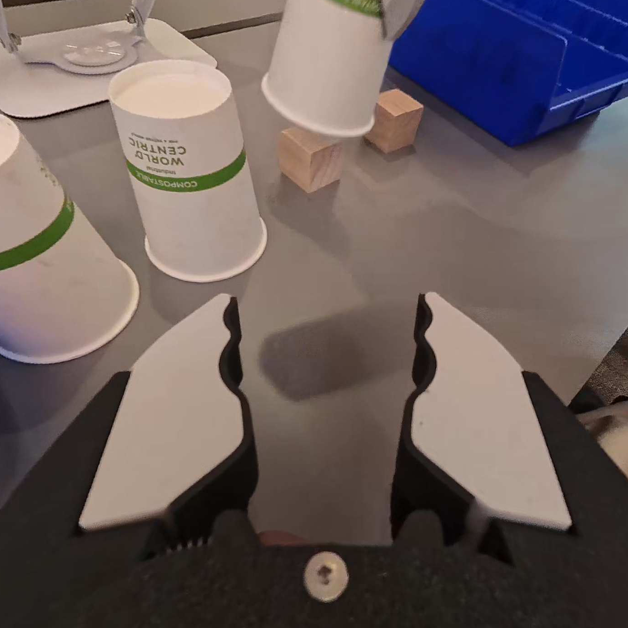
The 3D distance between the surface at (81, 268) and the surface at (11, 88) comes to 32.0 cm.
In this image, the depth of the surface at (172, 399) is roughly 8.3 cm.
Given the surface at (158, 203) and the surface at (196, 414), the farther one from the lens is the surface at (158, 203).
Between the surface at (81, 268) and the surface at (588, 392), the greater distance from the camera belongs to the surface at (588, 392).
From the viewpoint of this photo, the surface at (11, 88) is 38.3 cm away.
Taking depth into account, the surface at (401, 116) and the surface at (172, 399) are 34.9 cm apart.
